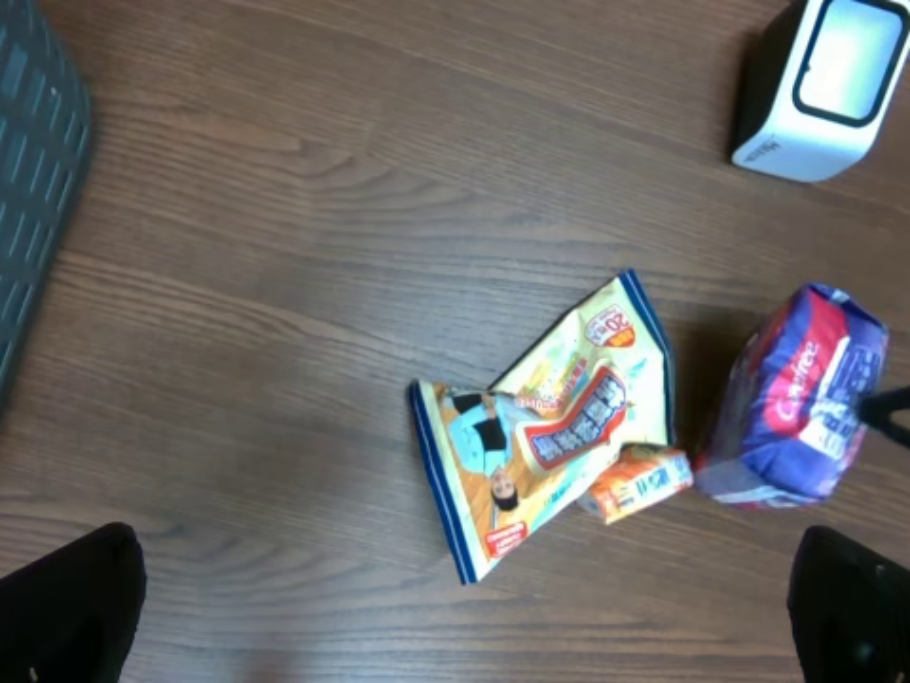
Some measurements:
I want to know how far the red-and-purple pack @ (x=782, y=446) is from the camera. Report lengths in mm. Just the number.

363

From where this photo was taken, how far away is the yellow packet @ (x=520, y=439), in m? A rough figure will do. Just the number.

0.42

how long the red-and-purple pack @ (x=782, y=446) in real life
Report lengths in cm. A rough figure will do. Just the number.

14

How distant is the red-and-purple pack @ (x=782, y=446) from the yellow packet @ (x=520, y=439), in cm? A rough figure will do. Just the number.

16

